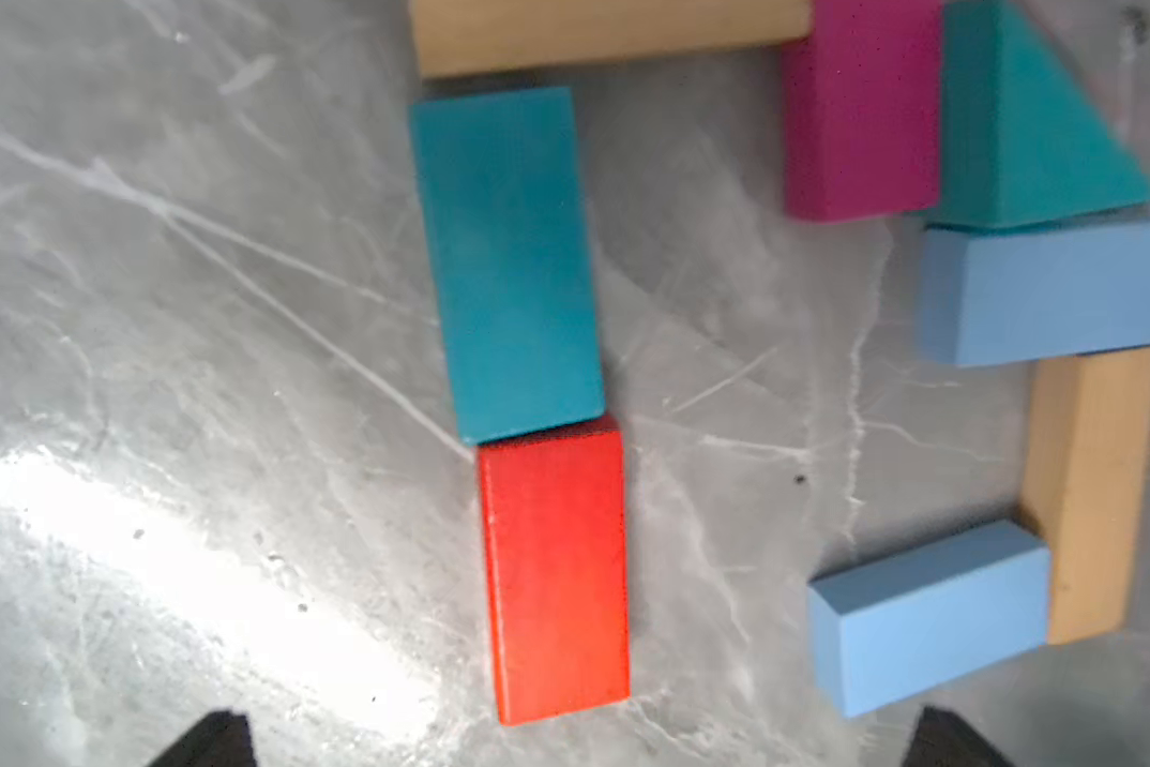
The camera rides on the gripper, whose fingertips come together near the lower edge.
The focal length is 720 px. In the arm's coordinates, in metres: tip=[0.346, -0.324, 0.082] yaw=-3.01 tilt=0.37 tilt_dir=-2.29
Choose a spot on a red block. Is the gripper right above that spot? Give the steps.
Red block: at (553, 481)
Where the gripper would land: (526, 542)
Offset right in the picture ≈ 0.006 m
Offset up in the picture ≈ 0.011 m
Picture right, in the arm's axes = (cos(yaw), sin(yaw)) = (cos(-3.01), sin(-3.01)) = (-0.991, -0.131)
Picture up, in the arm's axes = (-sin(yaw), cos(yaw)) = (0.131, -0.991)
Move = offset right * picture right + offset up * picture up = 0.006 * (-0.991, -0.131) + 0.011 * (0.131, -0.991) = (-0.005, -0.012) m
Goal = tip + move = (0.346, -0.324) + (-0.005, -0.012) = (0.341, -0.336) m
Distance to move = sqrt((-0.005)^2 + (-0.012)^2) = 0.013 m
Lined up (within 0.02 m)? 0.013 < 0.02, so yes
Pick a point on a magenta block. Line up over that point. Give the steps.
Magenta block: at (866, 65)
Where the gripper would land: (526, 542)
Offset right in the picture ≈ 0.070 m
Offset up in the picture ≈ 0.088 m
Picture right, in the arm's axes = (cos(yaw), sin(yaw)) = (cos(-3.01), sin(-3.01)) = (-0.991, -0.131)
Picture up, in the arm's axes = (-sin(yaw), cos(yaw)) = (0.131, -0.991)
Move = offset right * picture right + offset up * picture up = 0.070 * (-0.991, -0.131) + 0.088 * (0.131, -0.991) = (-0.058, -0.096) m
Goal = tip + move = (0.346, -0.324) + (-0.058, -0.096) = (0.288, -0.420) m
Distance to move = sqrt((-0.058)^2 + (-0.096)^2) = 0.112 m
Lined up before moving (within 0.02 m)? 0.112 >= 0.02, so no
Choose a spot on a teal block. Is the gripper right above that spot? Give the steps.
Teal block: at (495, 146)
Where the gripper would land: (526, 542)
Offset right in the picture ≈ -0.003 m
Offset up in the picture ≈ 0.073 m
Picture right, in the arm's axes = (cos(yaw), sin(yaw)) = (cos(-3.01), sin(-3.01)) = (-0.991, -0.131)
Picture up, in the arm's axes = (-sin(yaw), cos(yaw)) = (0.131, -0.991)
Move = offset right * picture right + offset up * picture up = -0.003 * (-0.991, -0.131) + 0.073 * (0.131, -0.991) = (0.013, -0.072) m
Goal = tip + move = (0.346, -0.324) + (0.013, -0.072) = (0.359, -0.396) m
Distance to move = sqrt(0.013^2 + (-0.072)^2) = 0.073 m
Lined up (within 0.02 m)? 0.073 >= 0.02, so no
